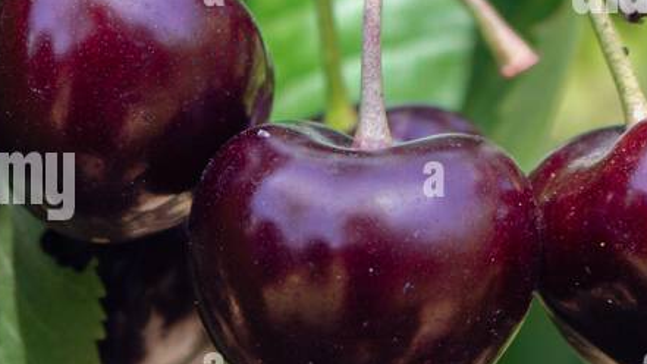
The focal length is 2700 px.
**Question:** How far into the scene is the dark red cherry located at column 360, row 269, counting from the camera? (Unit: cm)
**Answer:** 19.7cm

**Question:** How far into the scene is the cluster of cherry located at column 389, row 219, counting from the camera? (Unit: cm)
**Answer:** 19.7cm

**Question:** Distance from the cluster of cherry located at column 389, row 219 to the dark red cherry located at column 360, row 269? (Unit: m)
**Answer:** 0.004m

